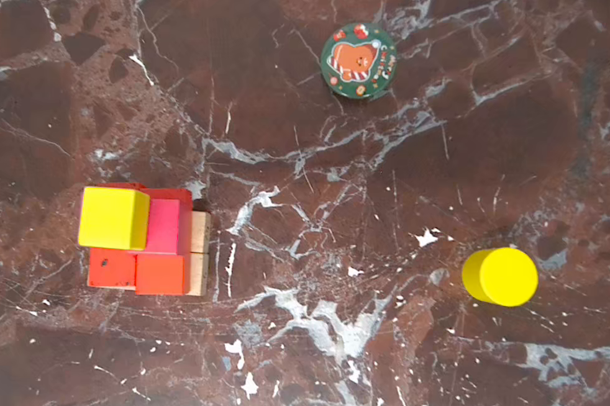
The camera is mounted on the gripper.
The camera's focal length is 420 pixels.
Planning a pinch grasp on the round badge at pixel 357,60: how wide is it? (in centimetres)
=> Approx. 4.9 cm
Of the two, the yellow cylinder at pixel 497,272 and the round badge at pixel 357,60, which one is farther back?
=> The round badge
